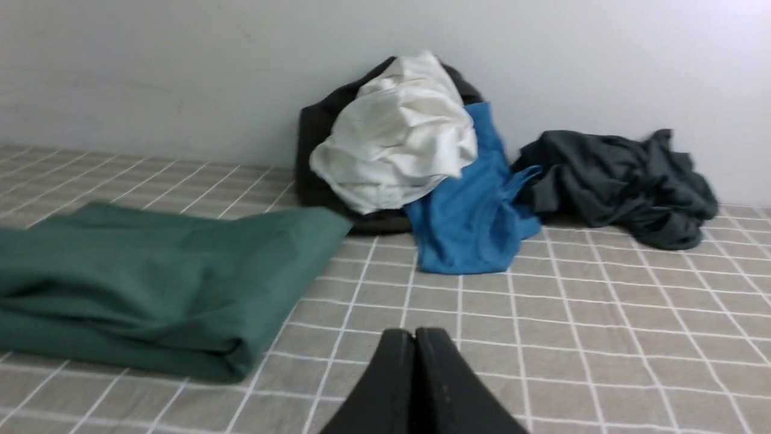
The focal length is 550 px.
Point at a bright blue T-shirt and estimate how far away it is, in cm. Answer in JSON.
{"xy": [470, 223], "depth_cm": 62.3}
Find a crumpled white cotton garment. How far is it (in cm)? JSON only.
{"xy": [397, 144], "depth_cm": 63.7}
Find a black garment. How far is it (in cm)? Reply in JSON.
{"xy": [313, 180], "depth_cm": 67.7}
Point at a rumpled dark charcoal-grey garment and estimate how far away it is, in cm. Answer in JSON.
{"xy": [620, 181], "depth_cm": 67.4}
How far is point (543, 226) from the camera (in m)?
0.680
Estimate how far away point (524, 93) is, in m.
0.729
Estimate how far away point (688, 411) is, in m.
0.393
